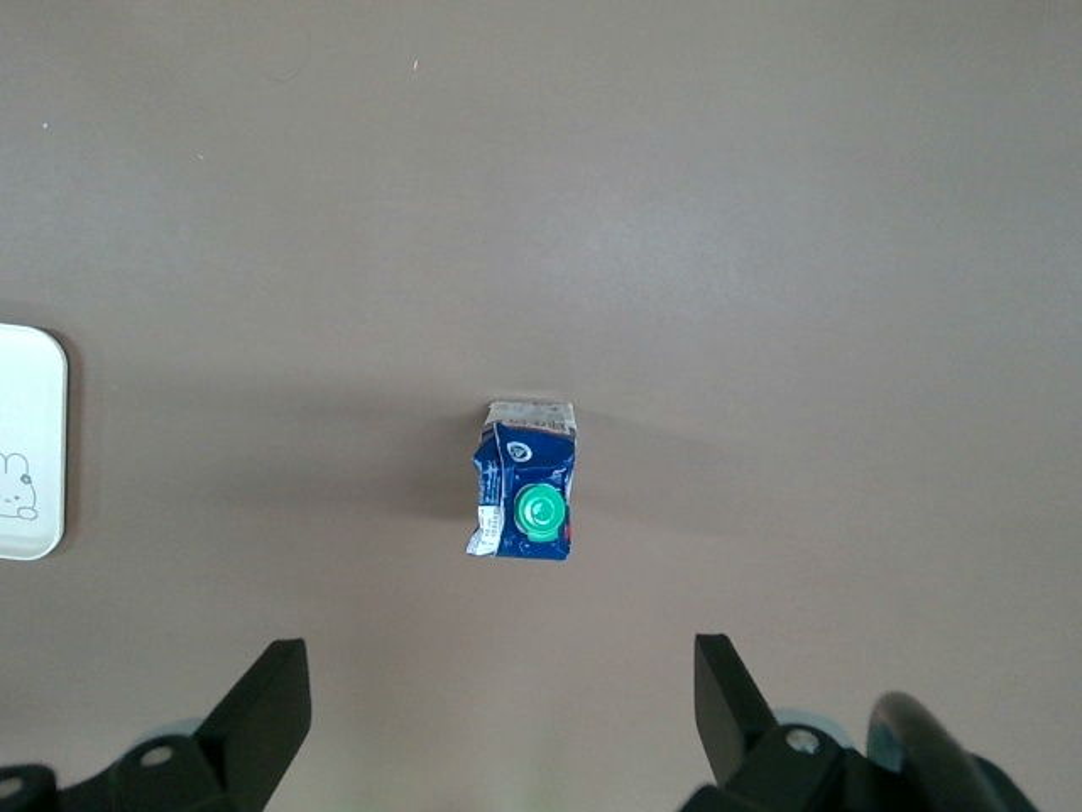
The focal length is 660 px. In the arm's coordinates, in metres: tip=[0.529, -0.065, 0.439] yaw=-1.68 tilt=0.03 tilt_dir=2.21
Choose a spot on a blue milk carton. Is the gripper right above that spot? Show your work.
Blue milk carton: at (524, 460)
Where the gripper would land: (532, 444)
Error right in the picture ~ -0.004 m
Error up in the picture ~ -0.008 m
Picture right, in the arm's axes = (cos(yaw), sin(yaw)) = (cos(-1.68), sin(-1.68)) = (-0.109, -0.994)
Picture up, in the arm's axes = (-sin(yaw), cos(yaw)) = (0.994, -0.109)
Move = error right * picture right + error up * picture up = -0.004 * (-0.109, -0.994) + (-0.008) * (0.994, -0.109) = (-0.008, 0.005) m
New position = tip + move = (0.529, -0.065) + (-0.008, 0.005) = (0.521, -0.060) m
Distance to move = sqrt((-0.008)**2 + 0.005**2) = 0.009 m
Lined up (within 0.02 m)? 0.009 < 0.02, so yes
